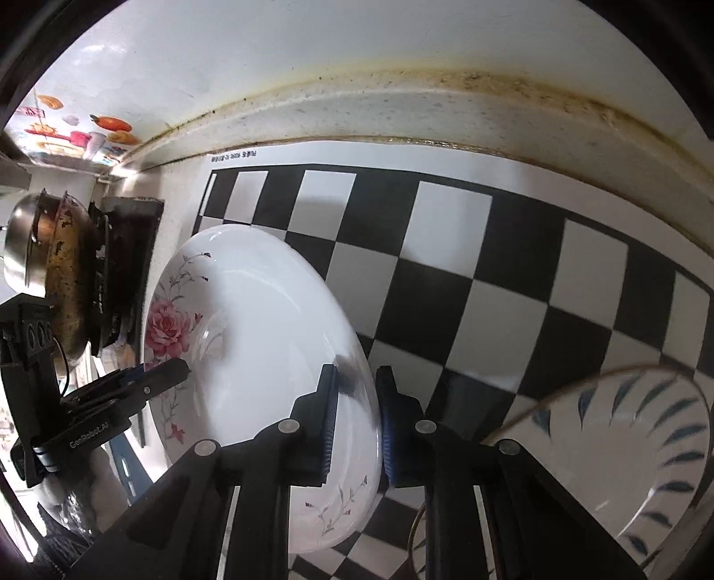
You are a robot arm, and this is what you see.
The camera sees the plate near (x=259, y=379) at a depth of 0.161 m.
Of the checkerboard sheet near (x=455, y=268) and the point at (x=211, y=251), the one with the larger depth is the point at (x=211, y=251).
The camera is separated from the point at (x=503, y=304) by 0.113 m.
